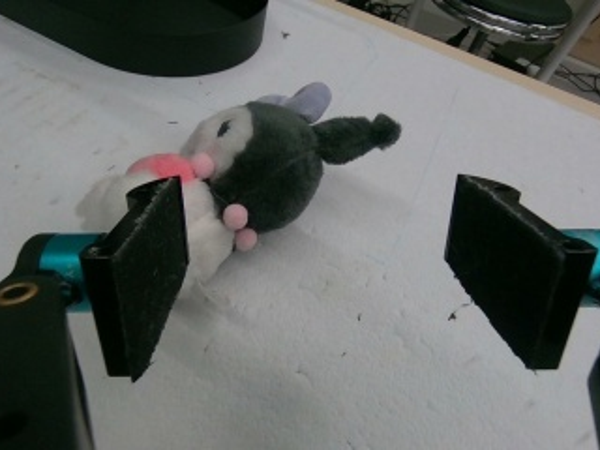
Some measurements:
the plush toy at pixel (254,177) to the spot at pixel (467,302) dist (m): 0.121
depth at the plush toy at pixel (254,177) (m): 0.156
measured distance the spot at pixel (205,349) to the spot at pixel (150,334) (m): 0.081
